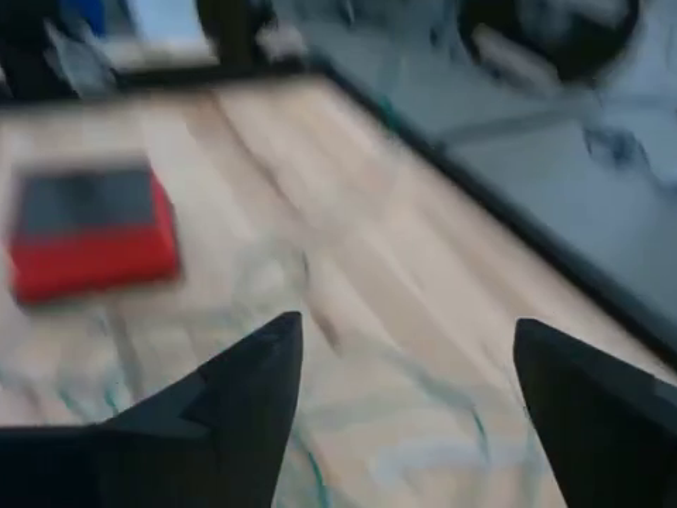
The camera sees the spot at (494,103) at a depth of 257.6 centimetres.
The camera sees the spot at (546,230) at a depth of 43.0 centimetres.
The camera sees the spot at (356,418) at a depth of 29.2 centimetres.
